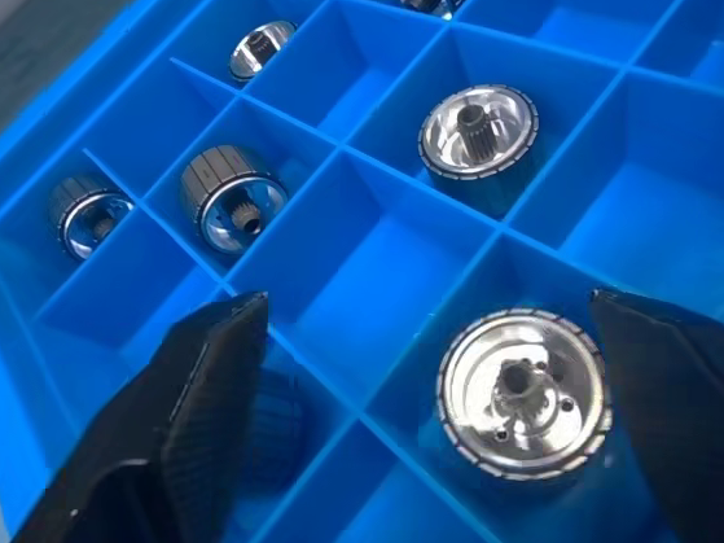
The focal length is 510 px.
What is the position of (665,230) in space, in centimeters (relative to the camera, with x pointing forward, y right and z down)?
(13.2, 8.1, -1.1)

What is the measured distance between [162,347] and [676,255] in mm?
124

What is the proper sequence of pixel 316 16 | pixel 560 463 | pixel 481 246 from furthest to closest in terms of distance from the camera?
pixel 316 16 > pixel 481 246 > pixel 560 463

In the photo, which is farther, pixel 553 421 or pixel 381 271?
pixel 381 271

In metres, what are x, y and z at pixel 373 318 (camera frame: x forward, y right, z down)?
(0.157, 0.004, 0.015)

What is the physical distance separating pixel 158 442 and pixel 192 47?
0.644 feet

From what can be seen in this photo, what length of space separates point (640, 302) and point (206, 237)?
13.5 centimetres

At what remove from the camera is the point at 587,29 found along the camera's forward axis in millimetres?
172

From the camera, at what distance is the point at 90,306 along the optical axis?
178 millimetres

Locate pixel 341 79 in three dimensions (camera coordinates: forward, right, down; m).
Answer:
(0.201, -0.008, -0.077)

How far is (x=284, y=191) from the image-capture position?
176 millimetres

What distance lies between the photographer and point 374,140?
0.518 ft

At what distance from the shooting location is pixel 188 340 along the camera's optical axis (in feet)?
0.257

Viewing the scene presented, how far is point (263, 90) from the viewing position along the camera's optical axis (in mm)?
187

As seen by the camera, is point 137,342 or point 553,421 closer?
point 553,421

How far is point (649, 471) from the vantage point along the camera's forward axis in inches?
3.10

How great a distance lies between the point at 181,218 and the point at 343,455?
112 mm

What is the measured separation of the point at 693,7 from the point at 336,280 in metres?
0.129

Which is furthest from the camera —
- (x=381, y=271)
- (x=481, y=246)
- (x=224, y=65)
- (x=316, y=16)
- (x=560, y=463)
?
(x=224, y=65)

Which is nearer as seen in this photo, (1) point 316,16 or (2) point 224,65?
(1) point 316,16

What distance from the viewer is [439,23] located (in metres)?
0.158

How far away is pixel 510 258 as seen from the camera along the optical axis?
0.126 m

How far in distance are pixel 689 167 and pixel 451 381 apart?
87 millimetres
